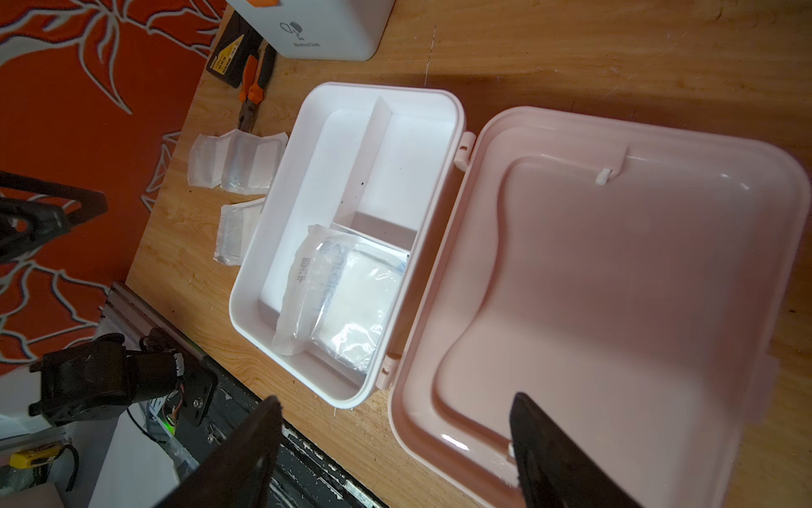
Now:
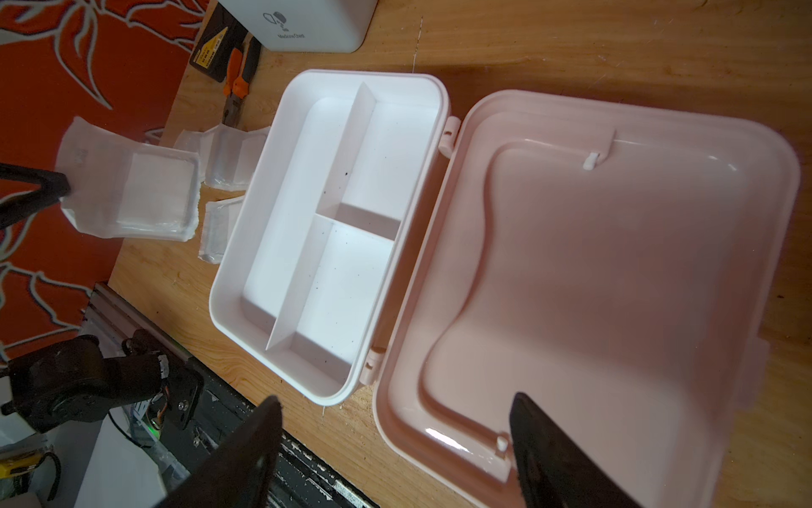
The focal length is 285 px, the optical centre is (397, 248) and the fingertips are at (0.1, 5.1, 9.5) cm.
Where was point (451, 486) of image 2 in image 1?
[461, 488]
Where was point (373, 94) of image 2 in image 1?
[389, 106]
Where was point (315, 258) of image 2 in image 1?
[331, 265]
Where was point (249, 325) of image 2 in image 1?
[266, 328]
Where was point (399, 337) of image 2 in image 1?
[414, 342]
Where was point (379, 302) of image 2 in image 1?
[396, 310]
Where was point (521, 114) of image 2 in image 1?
[534, 129]
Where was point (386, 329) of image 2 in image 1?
[402, 335]
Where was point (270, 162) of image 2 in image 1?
[288, 171]
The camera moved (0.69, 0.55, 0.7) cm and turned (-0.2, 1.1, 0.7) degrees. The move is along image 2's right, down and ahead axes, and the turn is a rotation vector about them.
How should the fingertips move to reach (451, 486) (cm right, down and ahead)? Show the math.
Same point in image 1: (461, 488)
Lens distortion: small
Without the rotation = (461, 488) rotated by (0.2, -1.1, -0.7) degrees = (458, 485)
Shift in x = 458 - 451 = 7 px, too small to triangulate
Estimated depth ≈ 15.9 cm
Right of the camera ≈ 3.0 cm
Down from the camera ≈ 12.4 cm
From the fingertips = (right, down, depth) - fingertips = (3.0, 12.4, 15.9) - (0.1, 5.1, 9.5) = (2.9, 7.3, 6.4) cm
Between the fingers? no
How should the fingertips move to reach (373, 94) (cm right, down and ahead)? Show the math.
Same point in image 1: (389, 106)
Lens distortion: small
Without the rotation = (389, 106) rotated by (0.2, -1.1, -0.7) degrees = (382, 105)
Shift in y = 105 - 94 = 11 px
Pixels from centre = 105 - 248 = -143 px
Depth = (focal length × move down - pixels from centre × move ahead) / shift = (285 × 0.55 - (-143) × 0.7) / 11 = (156.75 - (-100.1)) / 11 = 256.85 / 11 = 23.4 cm
Right of the camera ≈ -2.0 cm
Down from the camera ≈ -11.8 cm
From the fingertips = (right, down, depth) - fingertips = (-2.0, -11.8, 23.4) - (0.1, 5.1, 9.5) = (-2.1, -16.9, 13.9) cm
Between the fingers? no
